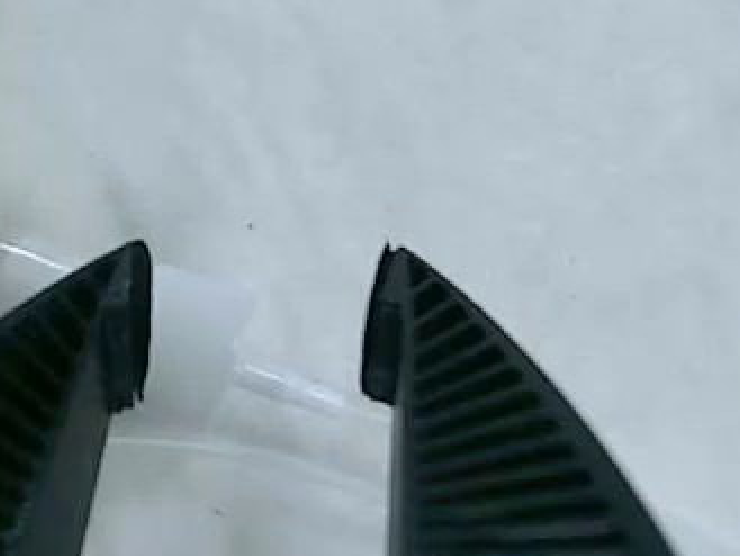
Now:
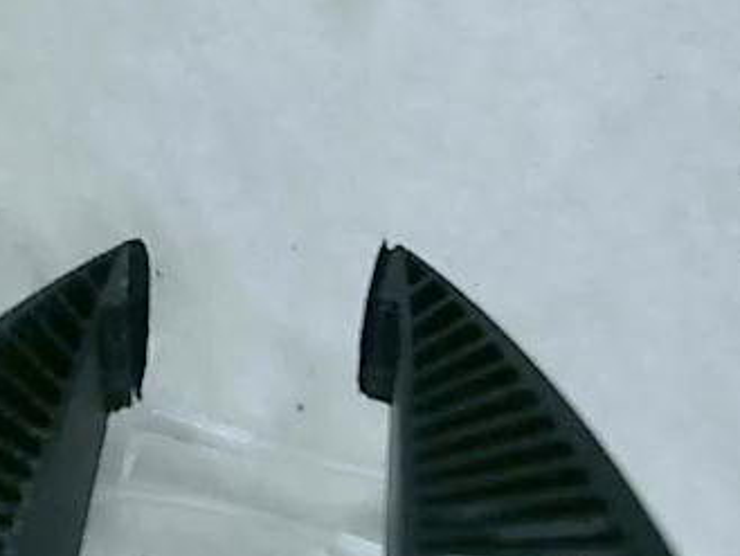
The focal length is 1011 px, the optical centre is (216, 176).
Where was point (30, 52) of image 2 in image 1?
out of view
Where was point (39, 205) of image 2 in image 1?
[130, 149]
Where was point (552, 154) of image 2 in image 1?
[665, 131]
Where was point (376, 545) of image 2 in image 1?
hidden
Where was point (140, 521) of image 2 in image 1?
[217, 475]
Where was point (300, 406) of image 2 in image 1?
hidden
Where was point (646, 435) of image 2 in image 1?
out of view
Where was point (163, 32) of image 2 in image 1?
out of view
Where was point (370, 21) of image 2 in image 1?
out of view
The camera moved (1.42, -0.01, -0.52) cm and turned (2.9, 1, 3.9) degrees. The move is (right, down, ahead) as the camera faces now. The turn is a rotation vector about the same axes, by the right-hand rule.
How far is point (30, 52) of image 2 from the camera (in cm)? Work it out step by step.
Same point in image 1: out of view, so can't triangulate
Estimated depth ~ 19.2 cm
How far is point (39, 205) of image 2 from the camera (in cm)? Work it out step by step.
Same point in image 1: (130, 149)
Lens distortion: small
Without the rotation = (130, 149) rotated by (-2.9, -1, -3.9) degrees = (112, 207)
Disparity in x = 112 - 39 = 73 px
Pixels from centre = 112 - 216 = -104 px
Depth = (focal length * move right - pixels from centre * move ahead) / disparity = (1011 * 1.42 - (-104) * (-0.52)) / 73 = (1435.62 - 54.08) / 73 = 1381.54 / 73 = 18.9 cm
